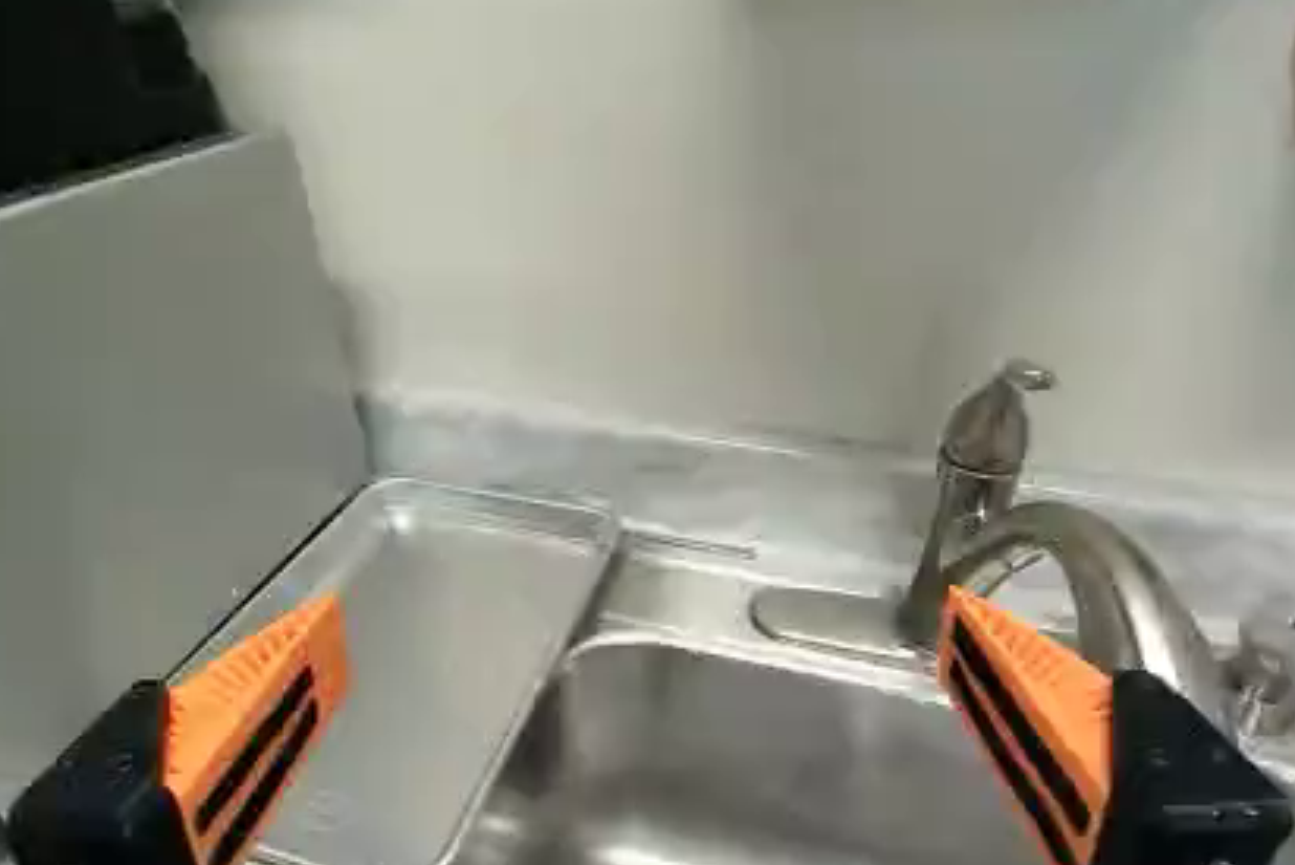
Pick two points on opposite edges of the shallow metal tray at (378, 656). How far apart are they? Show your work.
Actual size: about 31.8 cm
Edge pixels: (267, 861), (469, 491)
Size in the image = sqrt((469 - 267)^2 + (861 - 491)^2) = 422 px
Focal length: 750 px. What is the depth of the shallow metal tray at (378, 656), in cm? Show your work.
Depth = focal length * actual size / size in the image = 750 * 31.8 / 422 = 56.5 cm
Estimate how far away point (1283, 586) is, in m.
0.524
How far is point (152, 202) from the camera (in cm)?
42.3
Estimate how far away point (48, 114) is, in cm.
38.3
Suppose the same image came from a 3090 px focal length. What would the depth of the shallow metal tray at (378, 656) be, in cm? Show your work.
Depth = focal length * actual size / size in the image = 3090 * 31.8 / 422 = 232.8 cm
